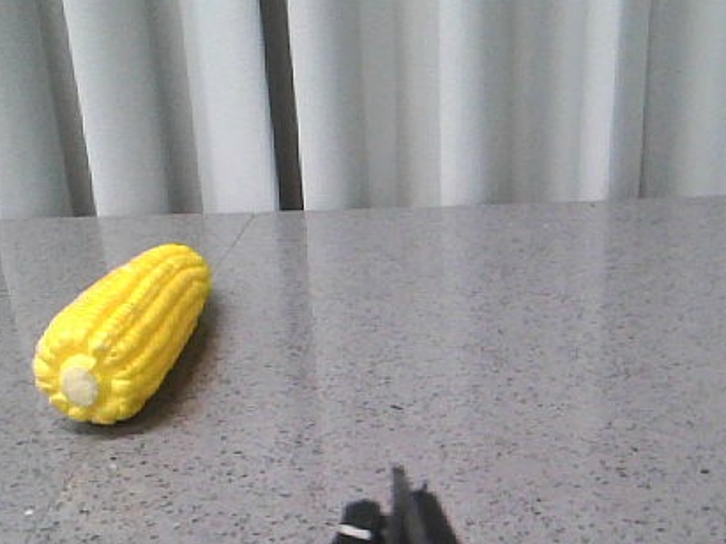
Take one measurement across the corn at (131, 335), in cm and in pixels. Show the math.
Physical span: about 5.1 cm
Edges: (86, 290), (169, 373)
Apparent span = sqrt((169 - 86)^2 + (373 - 290)^2) = 117 px
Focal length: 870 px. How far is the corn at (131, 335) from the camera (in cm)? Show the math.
Depth = focal length * physical span / apparent span = 870 * 5.1 / 117 = 37.9 cm
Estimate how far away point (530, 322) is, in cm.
45.8
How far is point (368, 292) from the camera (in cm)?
51.7
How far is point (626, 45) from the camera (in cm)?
65.4
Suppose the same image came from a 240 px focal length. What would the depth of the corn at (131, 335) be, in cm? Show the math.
Depth = focal length * physical span / apparent span = 240 * 5.1 / 117 = 10.5 cm
